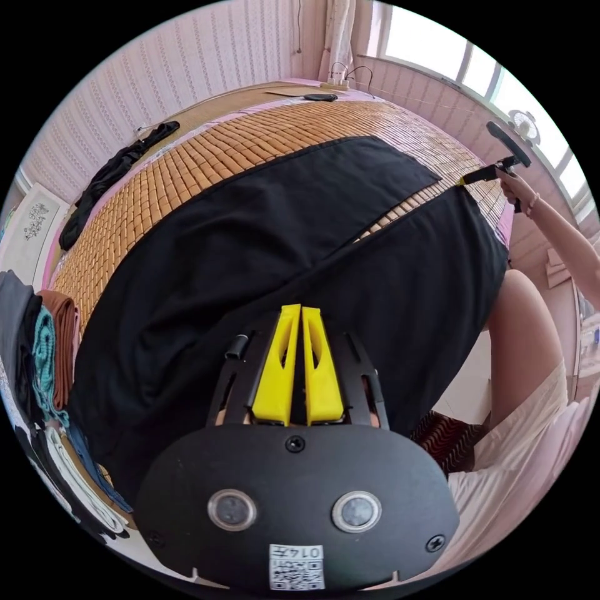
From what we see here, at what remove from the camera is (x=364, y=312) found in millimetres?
215

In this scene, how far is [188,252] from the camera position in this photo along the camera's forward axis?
22.8 cm

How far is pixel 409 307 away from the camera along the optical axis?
0.220 metres

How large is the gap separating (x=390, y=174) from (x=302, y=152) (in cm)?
20.7

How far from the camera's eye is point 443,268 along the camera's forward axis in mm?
239

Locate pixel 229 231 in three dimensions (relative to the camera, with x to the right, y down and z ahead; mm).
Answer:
(-109, -110, 234)

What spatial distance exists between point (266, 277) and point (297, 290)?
4.3cm

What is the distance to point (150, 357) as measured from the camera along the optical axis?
17.9cm

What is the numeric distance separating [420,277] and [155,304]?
39.4 cm

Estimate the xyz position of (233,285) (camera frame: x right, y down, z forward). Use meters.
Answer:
(-0.089, -0.026, 0.217)

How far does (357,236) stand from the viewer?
24.8 centimetres

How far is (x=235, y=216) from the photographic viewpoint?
24.1 centimetres

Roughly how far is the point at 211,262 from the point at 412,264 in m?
0.302

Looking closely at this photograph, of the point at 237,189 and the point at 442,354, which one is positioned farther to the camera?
the point at 237,189

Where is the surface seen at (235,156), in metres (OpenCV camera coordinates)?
(-0.169, -0.376, 0.327)

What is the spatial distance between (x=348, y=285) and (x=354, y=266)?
3.0 centimetres

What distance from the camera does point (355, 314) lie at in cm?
21.3

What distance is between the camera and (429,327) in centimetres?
21.4

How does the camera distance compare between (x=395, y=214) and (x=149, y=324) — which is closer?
(x=149, y=324)

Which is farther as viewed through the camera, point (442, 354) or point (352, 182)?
point (352, 182)

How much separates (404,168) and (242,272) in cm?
45.1
